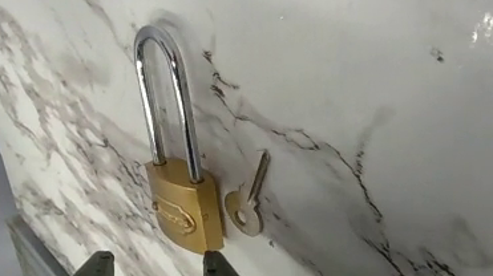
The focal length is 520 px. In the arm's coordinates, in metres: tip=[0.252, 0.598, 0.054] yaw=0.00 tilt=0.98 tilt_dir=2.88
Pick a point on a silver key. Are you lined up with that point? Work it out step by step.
Silver key: at (239, 203)
Going straight down, the gripper lands at: (245, 219)
Offset right in the picture: about -0.003 m
Offset up in the picture: about 0.005 m
Picture right, in the arm's axes = (cos(yaw), sin(yaw)) = (cos(0.00), sin(0.00)) = (1.000, 0.000)
Picture up, in the arm's axes = (-sin(yaw), cos(yaw)) = (0.000, 1.000)
Move = offset right * picture right + offset up * picture up = -0.003 * (1.000, 0.000) + 0.005 * (0.000, 1.000) = (-0.003, 0.005) m
Goal = tip + move = (0.252, 0.598) + (-0.003, 0.005) = (0.249, 0.603) m
Distance to move = sqrt((-0.003)^2 + 0.005^2) = 0.006 m
Lined up (within 0.02 m)? 0.006 < 0.02, so yes
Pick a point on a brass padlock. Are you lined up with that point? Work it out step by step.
Brass padlock: at (184, 190)
Going straight down, the gripper lands at: (245, 219)
Offset right in the picture: about -0.017 m
Offset up in the picture: about 0.006 m
Picture right, in the arm's axes = (cos(yaw), sin(yaw)) = (cos(0.00), sin(0.00)) = (1.000, 0.000)
Picture up, in the arm's axes = (-sin(yaw), cos(yaw)) = (0.000, 1.000)
Move = offset right * picture right + offset up * picture up = -0.017 * (1.000, 0.000) + 0.006 * (0.000, 1.000) = (-0.017, 0.006) m
Goal = tip + move = (0.252, 0.598) + (-0.017, 0.006) = (0.235, 0.604) m
Distance to move = sqrt((-0.017)^2 + 0.006^2) = 0.018 m
Lined up (within 0.02 m)? 0.018 < 0.02, so yes
